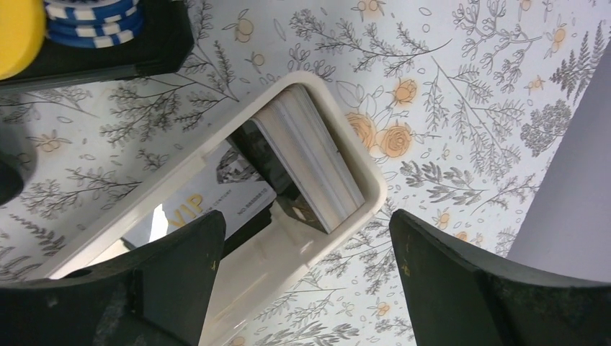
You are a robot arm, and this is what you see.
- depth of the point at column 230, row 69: 194mm
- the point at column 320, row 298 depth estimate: 282mm
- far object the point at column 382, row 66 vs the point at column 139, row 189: The point at column 382, row 66
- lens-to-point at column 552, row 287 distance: 50mm
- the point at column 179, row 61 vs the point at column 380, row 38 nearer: The point at column 179, row 61
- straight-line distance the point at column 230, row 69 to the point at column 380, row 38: 109mm
